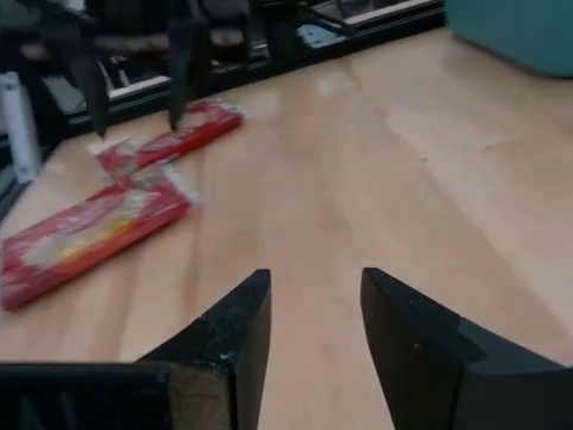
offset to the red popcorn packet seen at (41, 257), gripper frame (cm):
left: 20.7; down: 8.7; forward: 18.8
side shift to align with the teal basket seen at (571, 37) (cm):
right: 23.3
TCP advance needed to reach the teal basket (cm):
25.4
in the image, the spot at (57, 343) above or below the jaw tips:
below
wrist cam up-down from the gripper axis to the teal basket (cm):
up: 8.4
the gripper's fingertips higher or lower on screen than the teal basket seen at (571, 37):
lower
